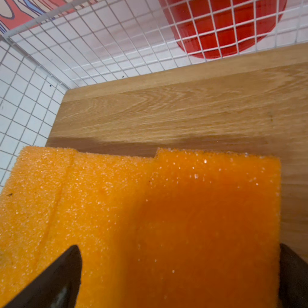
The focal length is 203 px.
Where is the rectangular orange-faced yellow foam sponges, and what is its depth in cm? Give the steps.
Position in the image: (209, 210)
Opposite edges: (136, 234), (278, 242)
Apparent size = √((278 - 136)² + (242 - 234)²) = 142 px
Physical size ≈ 6.9 cm
Distance = focal length × physical size / apparent size = 203 × 6.9 / 142 = 9.9 cm
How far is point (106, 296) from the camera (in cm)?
10.4
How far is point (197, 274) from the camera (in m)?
0.090
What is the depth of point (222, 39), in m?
0.152
